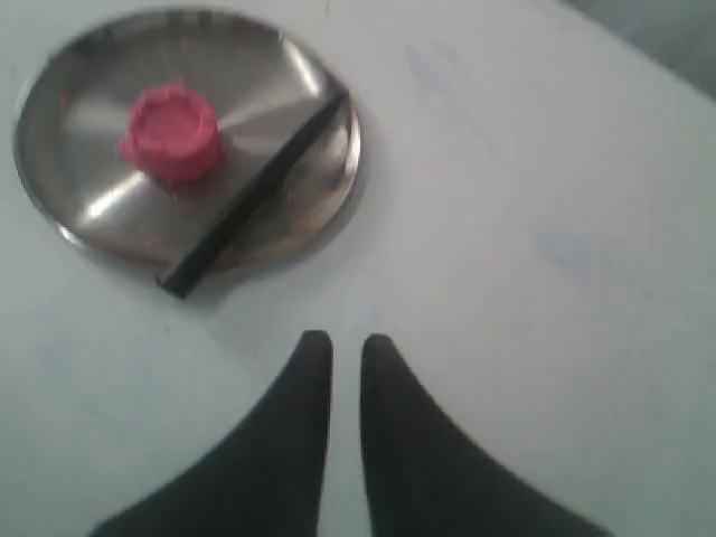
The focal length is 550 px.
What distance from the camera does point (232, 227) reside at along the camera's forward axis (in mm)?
452

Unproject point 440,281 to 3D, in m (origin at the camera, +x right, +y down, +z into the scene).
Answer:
(0.071, 0.033, 0.466)

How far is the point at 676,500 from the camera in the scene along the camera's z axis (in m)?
0.41

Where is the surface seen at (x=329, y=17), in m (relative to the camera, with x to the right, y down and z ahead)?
(-0.030, -0.250, 0.614)

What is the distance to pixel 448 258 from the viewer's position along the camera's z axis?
0.48 meters

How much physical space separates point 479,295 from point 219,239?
21.9cm

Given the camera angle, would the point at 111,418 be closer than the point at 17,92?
Yes

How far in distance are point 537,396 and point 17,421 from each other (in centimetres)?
36.8

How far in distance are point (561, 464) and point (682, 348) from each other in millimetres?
157

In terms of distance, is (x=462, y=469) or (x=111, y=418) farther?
(x=111, y=418)

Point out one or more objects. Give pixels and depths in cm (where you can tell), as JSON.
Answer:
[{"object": "black knife", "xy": [252, 196]}, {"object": "pink dough", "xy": [171, 133], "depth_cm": 44.6}, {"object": "round steel plate", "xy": [78, 168], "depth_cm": 46.6}]

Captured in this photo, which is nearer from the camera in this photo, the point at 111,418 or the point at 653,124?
the point at 111,418

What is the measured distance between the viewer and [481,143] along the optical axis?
55.1 centimetres

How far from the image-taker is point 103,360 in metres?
0.39

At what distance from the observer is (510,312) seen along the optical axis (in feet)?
1.51

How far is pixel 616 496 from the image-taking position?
40.2 centimetres

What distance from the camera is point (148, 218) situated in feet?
1.49

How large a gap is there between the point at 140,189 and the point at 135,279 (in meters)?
0.08
